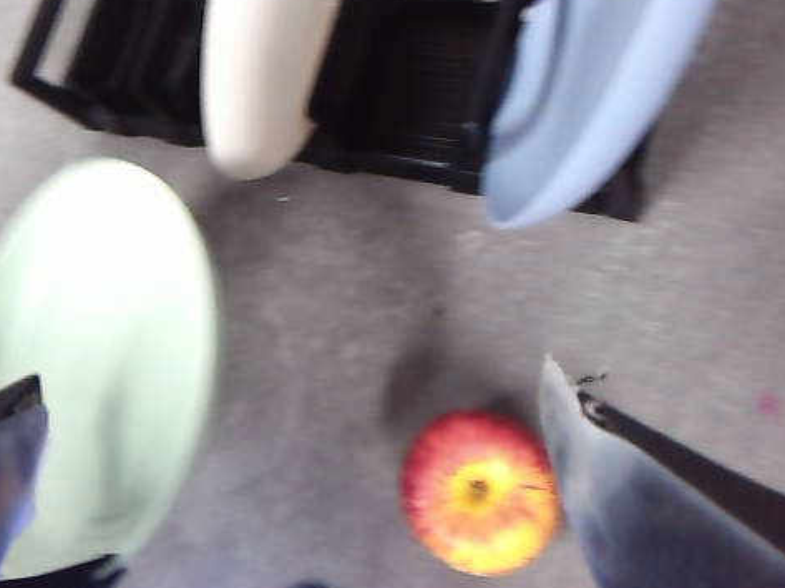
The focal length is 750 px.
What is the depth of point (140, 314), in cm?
37.9
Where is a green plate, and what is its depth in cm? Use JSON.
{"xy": [97, 294], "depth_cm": 40.3}
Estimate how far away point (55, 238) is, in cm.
42.4
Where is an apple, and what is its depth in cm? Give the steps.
Location: (480, 504)
Opposite edges: (479, 411), (479, 573)
Size in the image = 573 - 411 = 162 px
Actual size ≈ 6.7 cm
Depth = focal length * actual size / size in the image = 750 * 6.7 / 162 = 31.0 cm
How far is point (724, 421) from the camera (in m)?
0.342
